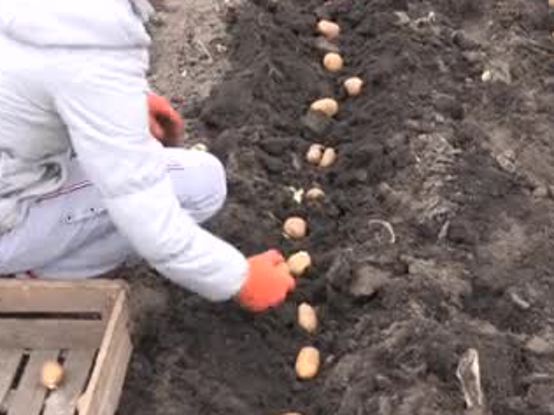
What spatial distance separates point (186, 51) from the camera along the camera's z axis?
461 cm

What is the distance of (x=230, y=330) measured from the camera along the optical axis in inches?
127

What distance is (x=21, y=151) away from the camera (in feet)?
9.14

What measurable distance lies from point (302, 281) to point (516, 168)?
38.8 inches

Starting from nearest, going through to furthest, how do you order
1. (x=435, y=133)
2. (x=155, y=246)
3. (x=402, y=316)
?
(x=155, y=246) → (x=402, y=316) → (x=435, y=133)

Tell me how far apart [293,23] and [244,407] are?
2186 mm

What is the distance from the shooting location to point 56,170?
9.86 ft

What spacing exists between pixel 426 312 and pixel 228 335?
63cm

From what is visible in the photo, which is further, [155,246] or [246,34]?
[246,34]

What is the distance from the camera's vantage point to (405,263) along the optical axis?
3376 millimetres

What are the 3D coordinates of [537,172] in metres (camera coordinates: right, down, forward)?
(1.00, -0.13, 3.83)

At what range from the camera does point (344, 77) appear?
4428 millimetres

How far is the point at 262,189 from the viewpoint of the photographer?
3.77 m

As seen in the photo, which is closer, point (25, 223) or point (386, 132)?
point (25, 223)

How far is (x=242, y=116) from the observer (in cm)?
409

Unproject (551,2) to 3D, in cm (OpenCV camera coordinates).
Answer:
(135, -101, 489)

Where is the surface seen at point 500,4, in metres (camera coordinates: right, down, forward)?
(1.08, -0.98, 4.80)

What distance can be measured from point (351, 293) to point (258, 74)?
127 centimetres

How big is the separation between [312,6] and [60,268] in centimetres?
217

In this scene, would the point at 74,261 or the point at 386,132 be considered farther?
the point at 386,132

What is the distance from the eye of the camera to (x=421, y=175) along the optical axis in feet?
12.3

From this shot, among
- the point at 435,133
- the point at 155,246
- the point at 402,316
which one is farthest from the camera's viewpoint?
the point at 435,133

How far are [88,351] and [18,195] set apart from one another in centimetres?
53
